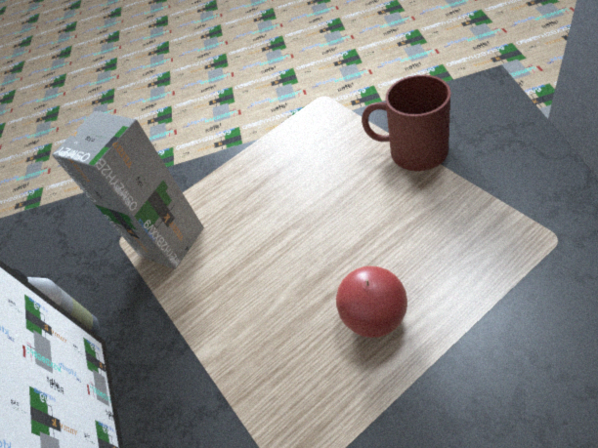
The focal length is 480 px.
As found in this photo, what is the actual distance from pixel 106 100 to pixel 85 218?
1921 millimetres

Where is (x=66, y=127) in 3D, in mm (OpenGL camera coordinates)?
(-1150, 479, -2392)

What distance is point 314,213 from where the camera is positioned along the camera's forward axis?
0.668 metres

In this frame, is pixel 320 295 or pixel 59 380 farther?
pixel 320 295

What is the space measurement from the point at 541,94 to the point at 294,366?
5.633 feet

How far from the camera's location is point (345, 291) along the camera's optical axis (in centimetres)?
51.0

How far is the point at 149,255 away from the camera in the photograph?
2.170 ft

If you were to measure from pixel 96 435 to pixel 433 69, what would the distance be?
6.557ft

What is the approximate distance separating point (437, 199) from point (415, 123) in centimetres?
10.6

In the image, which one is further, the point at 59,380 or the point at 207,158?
the point at 207,158

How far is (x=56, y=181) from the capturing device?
215.1 centimetres

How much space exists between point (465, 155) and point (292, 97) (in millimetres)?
1570

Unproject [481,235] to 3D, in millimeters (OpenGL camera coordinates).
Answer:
(223, -14, -589)

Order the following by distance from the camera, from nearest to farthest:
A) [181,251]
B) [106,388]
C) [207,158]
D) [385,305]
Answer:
[106,388], [385,305], [181,251], [207,158]

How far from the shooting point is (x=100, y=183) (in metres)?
0.531

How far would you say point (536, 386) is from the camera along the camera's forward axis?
1.559ft

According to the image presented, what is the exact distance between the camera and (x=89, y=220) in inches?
29.91

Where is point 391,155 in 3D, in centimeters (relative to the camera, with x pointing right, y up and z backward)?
(13.4, 9.9, -69.7)

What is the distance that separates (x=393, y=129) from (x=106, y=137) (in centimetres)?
35.4

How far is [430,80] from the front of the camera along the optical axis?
2.093 feet

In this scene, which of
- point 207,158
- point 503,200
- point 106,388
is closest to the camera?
point 106,388

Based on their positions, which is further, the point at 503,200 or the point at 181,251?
the point at 181,251

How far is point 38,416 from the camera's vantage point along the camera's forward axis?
12.91 inches
